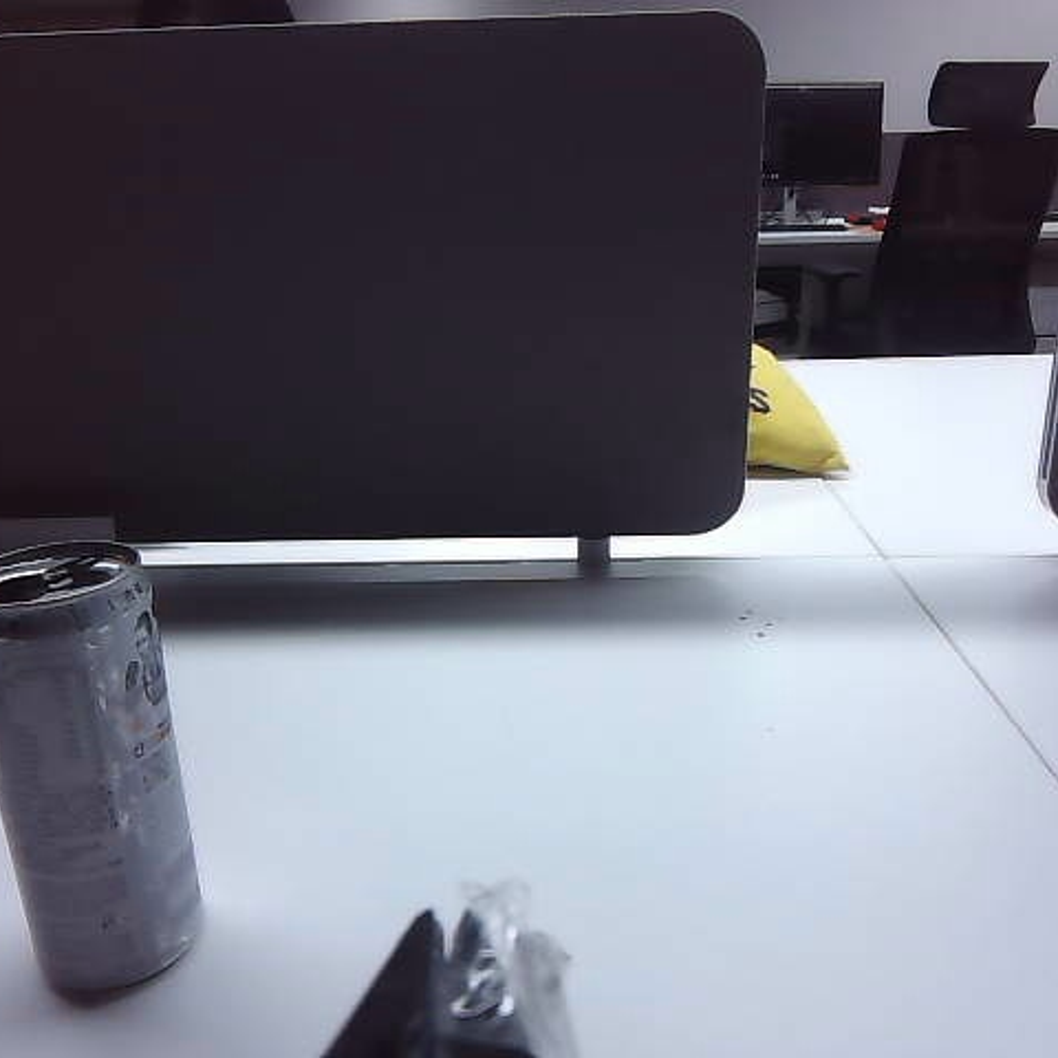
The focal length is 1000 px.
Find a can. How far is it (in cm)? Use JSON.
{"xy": [76, 765], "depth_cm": 30.3}
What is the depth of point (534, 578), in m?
0.668
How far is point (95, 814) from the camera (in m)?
0.311
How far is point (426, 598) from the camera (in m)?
0.639
